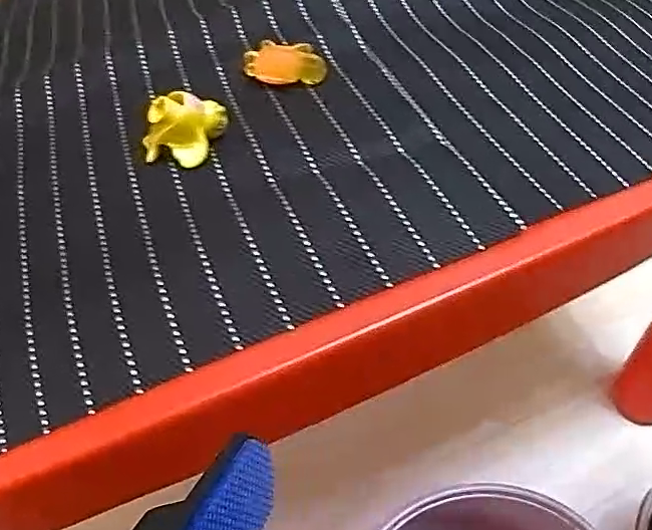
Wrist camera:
Operator: i need the depth for the yellow toy at pixel (185, 127)
Roughly is fine. Don't use digits.
Robot: eleven inches
Operator: The red table at pixel (304, 338) vs the spot at (552, 425), which is nearer the lens?
Robot: the red table at pixel (304, 338)
Operator: The spot at (58, 457) is how far from the camera? Roughly is fine. Don't use digits.
Robot: eight inches
Operator: How much farther away does the spot at (168, 175) sit than the spot at (270, 310)? Roughly is fine. Don't use digits.
Robot: two inches
Operator: How far is the spot at (614, 103) from me, looking through this camera? Roughly is fine. Don't use digits.
Robot: twelve inches
Operator: Say the depth of the orange toy at pixel (283, 65). Roughly is fine. Don't use digits.
Robot: twelve inches
Operator: How far does the camera sit from the spot at (38, 169)? Roughly is fine. Don't use digits.
Robot: twelve inches
